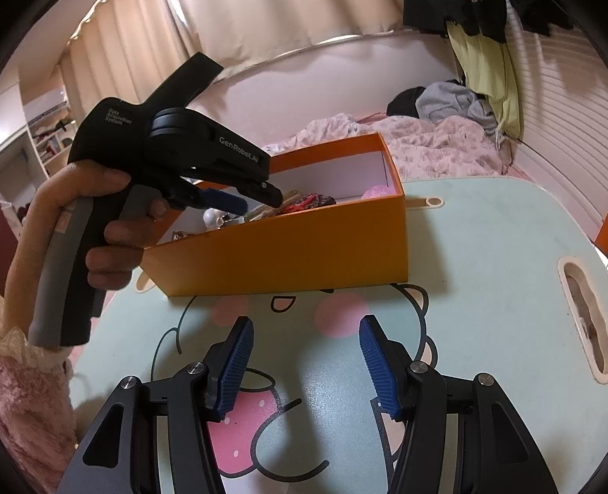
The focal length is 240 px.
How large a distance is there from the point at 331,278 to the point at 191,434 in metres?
0.13

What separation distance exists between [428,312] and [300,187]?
18.5cm

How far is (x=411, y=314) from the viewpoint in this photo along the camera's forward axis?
0.13 m

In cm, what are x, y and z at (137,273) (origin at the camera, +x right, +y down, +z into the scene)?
(-26.5, 3.8, 31.1)

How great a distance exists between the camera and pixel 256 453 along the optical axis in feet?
0.30

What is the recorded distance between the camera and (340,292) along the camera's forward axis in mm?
164

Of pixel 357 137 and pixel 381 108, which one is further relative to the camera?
pixel 381 108

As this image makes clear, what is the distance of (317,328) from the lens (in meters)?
0.15

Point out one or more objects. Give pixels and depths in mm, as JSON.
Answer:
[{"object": "cartoon-printed table", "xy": [481, 267], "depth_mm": 135}]

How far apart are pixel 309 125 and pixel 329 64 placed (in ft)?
1.59

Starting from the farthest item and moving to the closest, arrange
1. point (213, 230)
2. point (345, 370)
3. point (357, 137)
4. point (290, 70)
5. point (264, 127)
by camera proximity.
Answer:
point (264, 127) → point (290, 70) → point (357, 137) → point (213, 230) → point (345, 370)

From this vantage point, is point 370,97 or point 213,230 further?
point 370,97

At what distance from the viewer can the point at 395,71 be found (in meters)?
1.01

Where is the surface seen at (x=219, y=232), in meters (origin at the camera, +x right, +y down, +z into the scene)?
(-0.055, -0.010, 0.147)

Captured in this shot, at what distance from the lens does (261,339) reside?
15.4 centimetres

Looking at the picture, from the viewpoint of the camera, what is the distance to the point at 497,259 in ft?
0.44

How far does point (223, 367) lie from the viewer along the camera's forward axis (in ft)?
0.24

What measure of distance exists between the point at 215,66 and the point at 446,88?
1186mm
